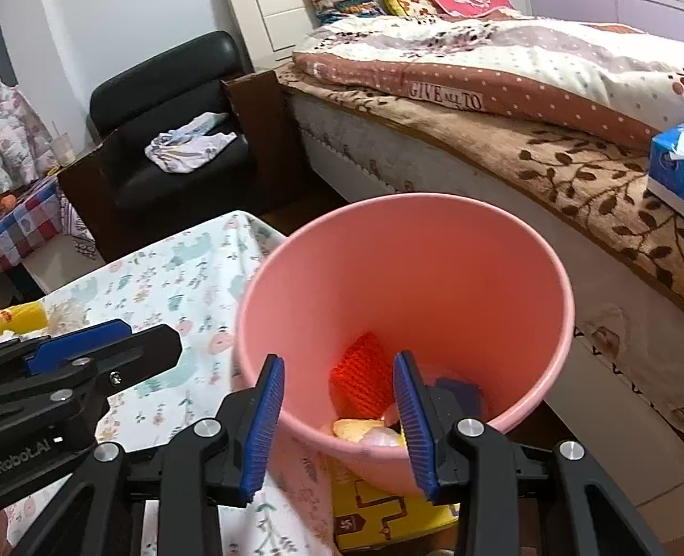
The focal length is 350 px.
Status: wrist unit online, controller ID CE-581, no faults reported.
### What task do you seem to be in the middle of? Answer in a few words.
Putting items into a bin

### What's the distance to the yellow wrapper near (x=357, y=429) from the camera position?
14 inches

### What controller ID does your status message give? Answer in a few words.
CE-581

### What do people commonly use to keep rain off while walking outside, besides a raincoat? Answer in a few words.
An umbrella

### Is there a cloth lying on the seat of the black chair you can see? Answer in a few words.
Yes, there is.

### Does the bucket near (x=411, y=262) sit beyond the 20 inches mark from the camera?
no

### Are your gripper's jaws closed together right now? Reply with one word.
No

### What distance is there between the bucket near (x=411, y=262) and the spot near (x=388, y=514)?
10 inches

